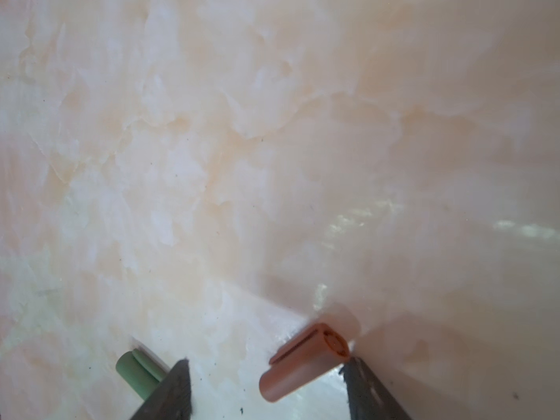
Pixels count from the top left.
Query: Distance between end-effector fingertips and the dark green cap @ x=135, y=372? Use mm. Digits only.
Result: 109
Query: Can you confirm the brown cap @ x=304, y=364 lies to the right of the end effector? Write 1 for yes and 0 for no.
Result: 1
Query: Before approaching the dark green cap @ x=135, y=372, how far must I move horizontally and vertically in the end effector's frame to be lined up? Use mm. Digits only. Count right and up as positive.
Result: (-79, -61)
